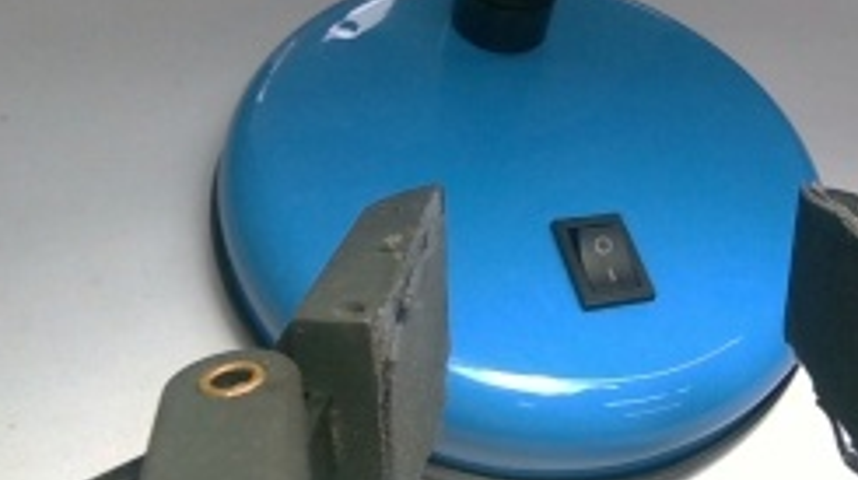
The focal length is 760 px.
Question: From this photo, how wide is the black rocker switch at 600,261?
Answer: 14 millimetres

Question: Quick one: depth of the black rocker switch at 600,261?
Answer: 148 millimetres

